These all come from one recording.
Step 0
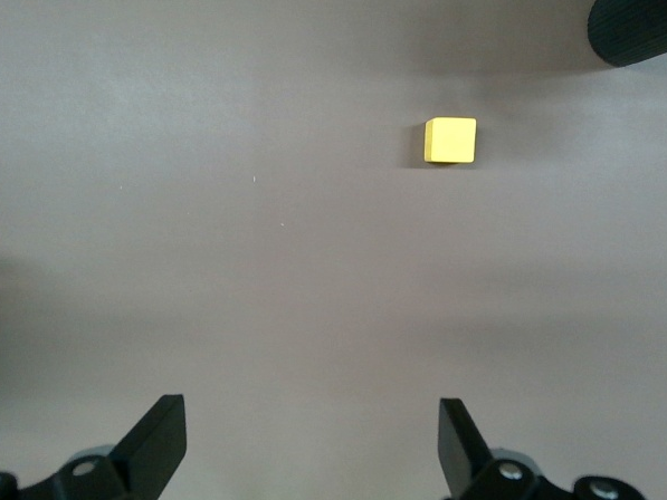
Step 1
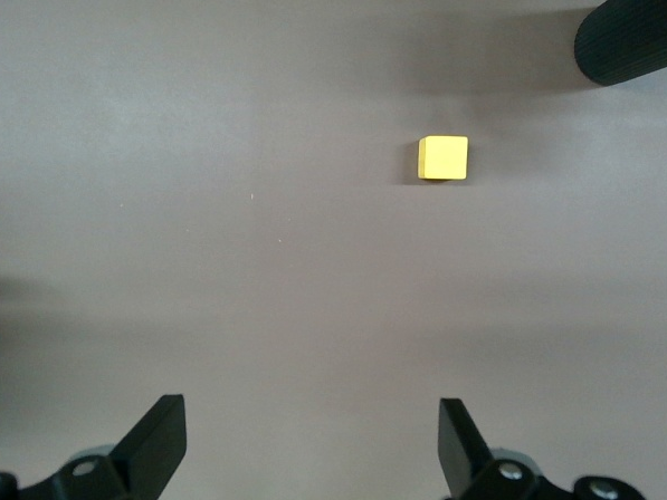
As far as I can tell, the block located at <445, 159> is 50.6 cm from the camera.
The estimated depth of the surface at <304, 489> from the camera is 63.3 cm.
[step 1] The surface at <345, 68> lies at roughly 54.1 cm from the camera.
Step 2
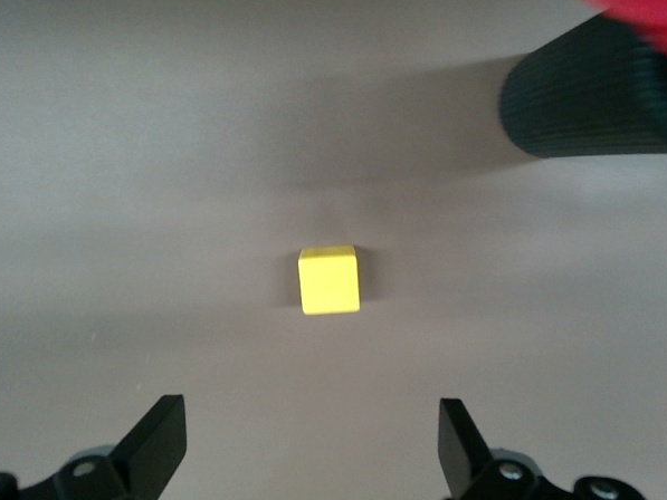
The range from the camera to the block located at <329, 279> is 37.0 cm.
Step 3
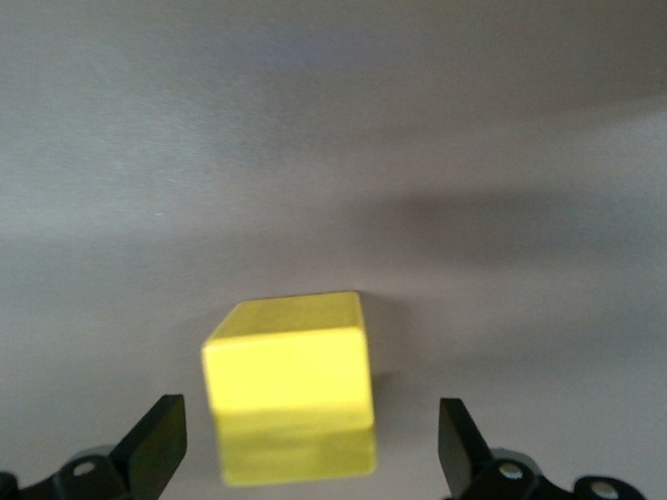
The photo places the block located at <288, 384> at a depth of 13.0 cm.
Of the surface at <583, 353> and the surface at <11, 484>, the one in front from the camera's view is the surface at <11, 484>.
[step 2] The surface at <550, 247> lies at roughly 41.3 cm from the camera.
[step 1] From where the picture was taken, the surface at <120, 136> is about 56.2 cm away.
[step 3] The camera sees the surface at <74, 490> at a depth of 9.9 cm.
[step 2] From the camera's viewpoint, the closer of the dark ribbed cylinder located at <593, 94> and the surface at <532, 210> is the dark ribbed cylinder located at <593, 94>.
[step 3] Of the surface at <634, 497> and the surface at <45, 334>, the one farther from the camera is the surface at <45, 334>.
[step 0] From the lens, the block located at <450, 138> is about 49.1 cm away.
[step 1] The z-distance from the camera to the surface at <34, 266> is 59.2 cm.
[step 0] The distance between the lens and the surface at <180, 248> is 57.6 cm.
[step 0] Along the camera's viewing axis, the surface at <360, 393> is 60.7 cm out.
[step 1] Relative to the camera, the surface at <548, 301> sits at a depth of 57.8 cm.
